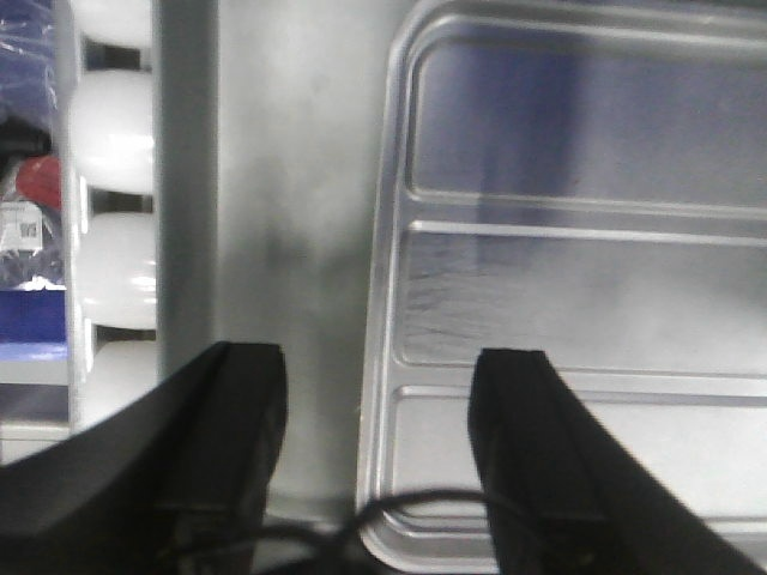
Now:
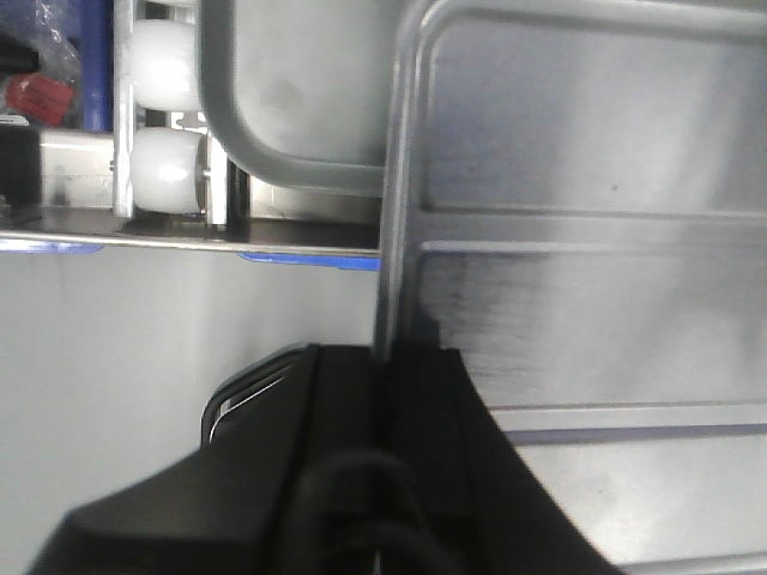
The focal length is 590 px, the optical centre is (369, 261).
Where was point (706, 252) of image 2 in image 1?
[666, 279]
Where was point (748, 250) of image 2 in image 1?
[707, 277]
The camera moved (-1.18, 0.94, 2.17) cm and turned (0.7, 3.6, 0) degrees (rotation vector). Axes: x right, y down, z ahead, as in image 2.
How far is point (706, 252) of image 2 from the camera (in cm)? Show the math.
Same point in image 1: (666, 279)
Lens distortion: small
Without the rotation = (666, 279) rotated by (-0.7, -3.6, 0) degrees = (621, 286)
Parallax in x = 621 − 706 = -85 px
Pixels from centre = 621 − 369 = 252 px
Depth = (focal length × move right − pixels from centre × move ahead) ÷ parallax = (590 × (-1.18) − 252 × 2.17) ÷ (-85) = (-696.2 − 546.84) ÷ (-85) = -1243.04 ÷ (-85) = 14.6 cm
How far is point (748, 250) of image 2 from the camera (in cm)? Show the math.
Same point in image 1: (707, 277)
Lens distortion: small
Without the rotation = (707, 277) rotated by (-0.7, -3.6, 0) degrees = (660, 284)
Parallax in x = 660 − 748 = -88 px
Pixels from centre = 660 − 369 = 291 px
Depth = (focal length × move right − pixels from centre × move ahead) ÷ parallax = (590 × (-1.18) − 291 × 2.17) ÷ (-88) = (-696.2 − 631.47) ÷ (-88) = -1327.67 ÷ (-88) = 15.1 cm
